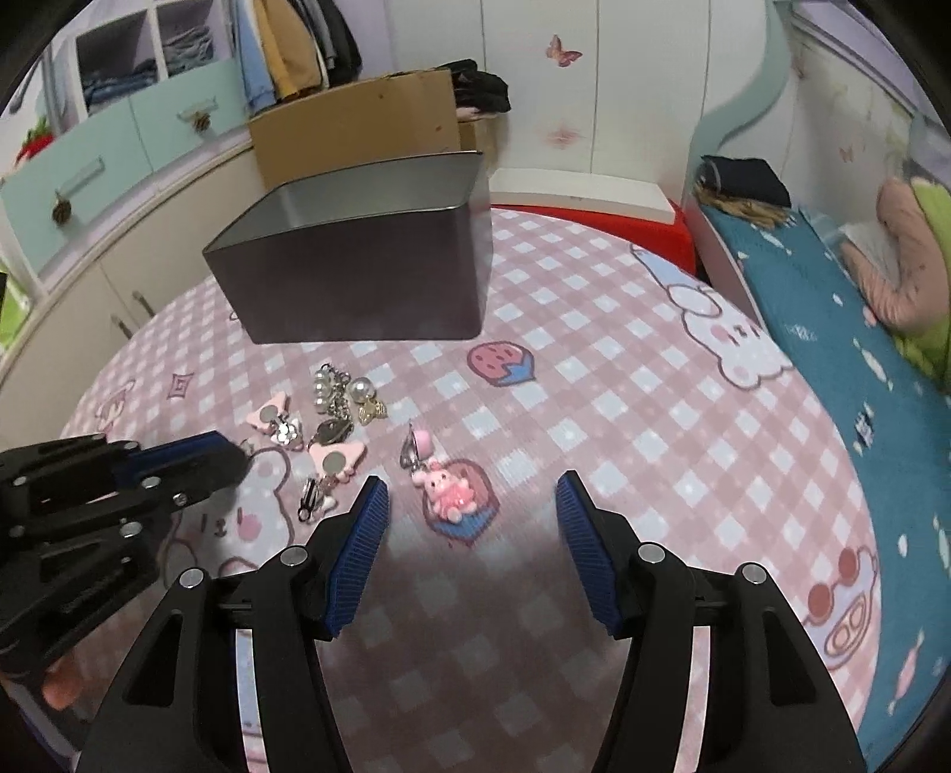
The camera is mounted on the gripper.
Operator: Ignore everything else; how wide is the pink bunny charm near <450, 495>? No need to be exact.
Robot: About 15 mm, judging by the image.
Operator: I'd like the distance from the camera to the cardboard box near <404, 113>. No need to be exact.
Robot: It's roughly 579 mm from the lens.
